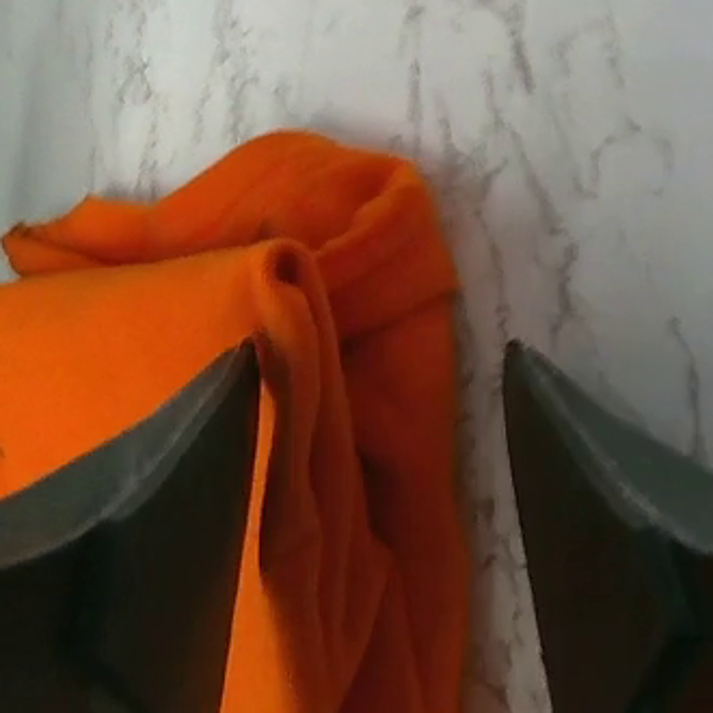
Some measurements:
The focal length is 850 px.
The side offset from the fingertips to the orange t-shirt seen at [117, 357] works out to six centimetres left.
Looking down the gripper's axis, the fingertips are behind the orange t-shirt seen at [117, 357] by three centimetres.
